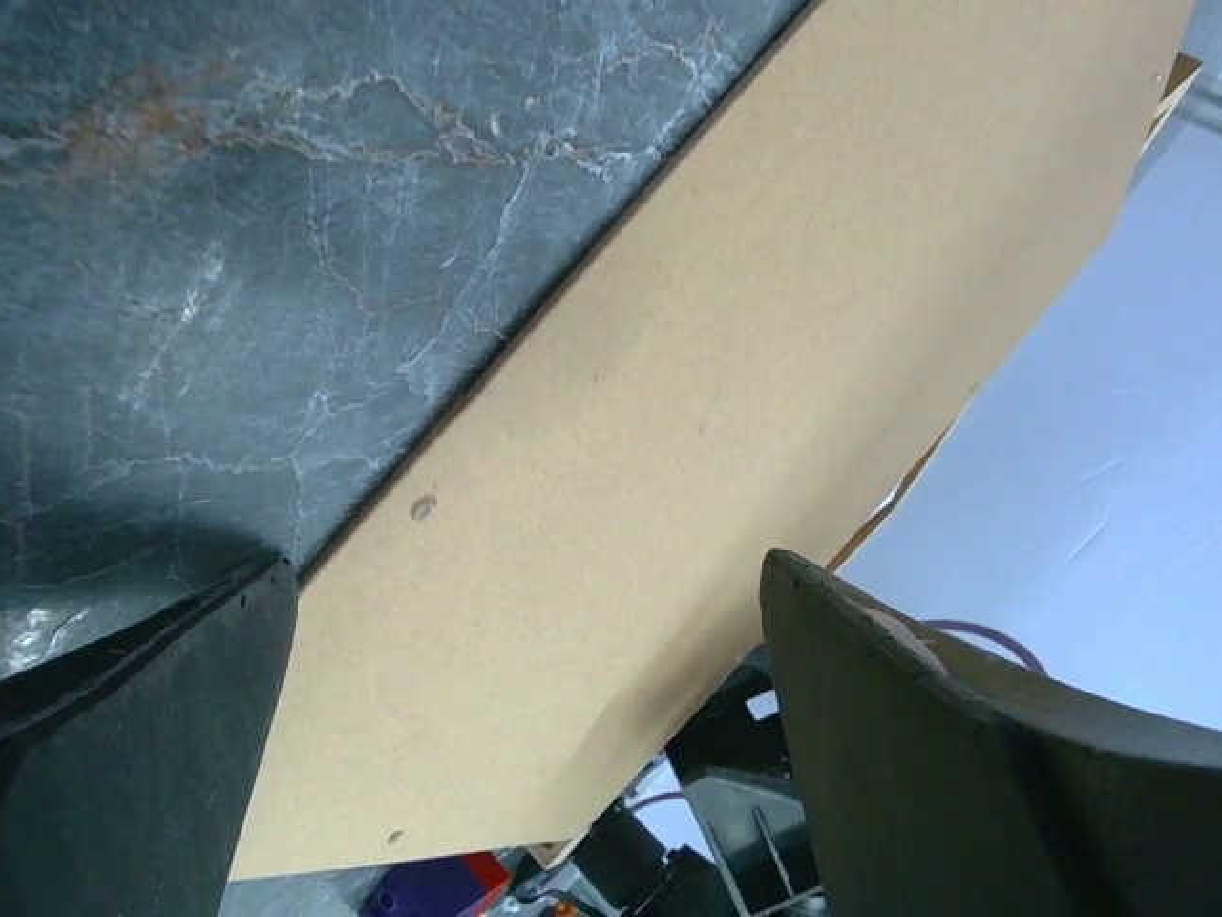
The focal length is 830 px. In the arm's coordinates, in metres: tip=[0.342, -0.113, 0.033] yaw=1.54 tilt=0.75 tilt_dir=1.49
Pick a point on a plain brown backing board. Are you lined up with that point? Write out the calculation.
Plain brown backing board: pixel (776, 333)
Spot straight below the gripper: (426, 479)
Gap right in the picture ~ 0.115 m
Gap up in the picture ~ -0.030 m (measured parallel to the ground, though from here the point appears above the landing spot)
Picture right, in the arm's axes = (cos(yaw), sin(yaw)) = (cos(1.54), sin(1.54)) = (0.031, 1.000)
Picture up, in the arm's axes = (-sin(yaw), cos(yaw)) = (-1.000, 0.031)
Move = gap right * picture right + gap up * picture up = 0.115 * (0.031, 1.000) + (-0.030) * (-1.000, 0.031) = (0.034, 0.114) m
New position = tip + move = (0.342, -0.113) + (0.034, 0.114) = (0.376, 0.001) m
Length of the move = sqrt(0.034**2 + 0.114**2) = 0.119 m
Lined up (within 0.02 m)? 0.119 >= 0.02, so no
